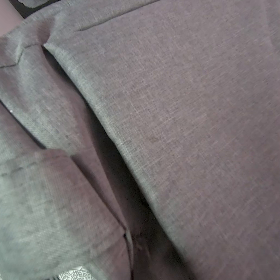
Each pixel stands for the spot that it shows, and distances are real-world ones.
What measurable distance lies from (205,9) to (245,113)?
8.0 cm

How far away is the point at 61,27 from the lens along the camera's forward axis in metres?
0.12

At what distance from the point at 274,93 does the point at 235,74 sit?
0.109ft

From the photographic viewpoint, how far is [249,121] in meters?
0.12

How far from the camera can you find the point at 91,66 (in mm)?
107

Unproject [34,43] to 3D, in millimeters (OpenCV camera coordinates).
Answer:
(-67, -57, 113)

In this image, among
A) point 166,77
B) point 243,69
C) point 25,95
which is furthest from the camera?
point 243,69

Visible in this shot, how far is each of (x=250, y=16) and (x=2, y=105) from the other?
0.629ft

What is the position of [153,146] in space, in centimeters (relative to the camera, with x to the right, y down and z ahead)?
(0.7, 0.3, 9.9)

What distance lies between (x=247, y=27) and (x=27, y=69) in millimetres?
164

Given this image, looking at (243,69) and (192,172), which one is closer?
(192,172)

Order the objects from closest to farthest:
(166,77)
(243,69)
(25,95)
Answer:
1. (25,95)
2. (166,77)
3. (243,69)

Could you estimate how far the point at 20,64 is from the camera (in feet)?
0.34

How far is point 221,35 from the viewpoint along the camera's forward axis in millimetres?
141

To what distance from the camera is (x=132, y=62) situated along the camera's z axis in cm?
11.3

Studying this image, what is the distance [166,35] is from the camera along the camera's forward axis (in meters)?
0.13

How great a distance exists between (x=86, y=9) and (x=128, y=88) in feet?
0.22

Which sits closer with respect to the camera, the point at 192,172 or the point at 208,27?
the point at 192,172

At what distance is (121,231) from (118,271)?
1.3 centimetres

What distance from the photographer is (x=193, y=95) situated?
0.12m

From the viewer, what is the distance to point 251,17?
0.16 metres

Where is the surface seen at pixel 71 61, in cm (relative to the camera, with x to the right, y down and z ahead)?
(-4.1, -4.3, 10.7)

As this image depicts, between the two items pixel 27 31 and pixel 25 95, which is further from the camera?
pixel 27 31
